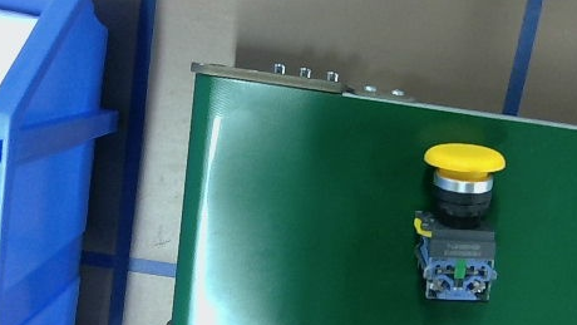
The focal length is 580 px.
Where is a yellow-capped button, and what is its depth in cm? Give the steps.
Location: (458, 159)
Opposite edges: (424, 157), (503, 167)
Span in pixels = √((503 - 424)² + (167 - 157)²) = 80 px
Actual span ≈ 4.1 cm
Depth = focal length × actual span / span in pixels = 580 × 4.1 / 80 = 29.7 cm
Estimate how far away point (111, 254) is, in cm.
41.2
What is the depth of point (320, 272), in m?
0.33
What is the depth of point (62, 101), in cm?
32.2
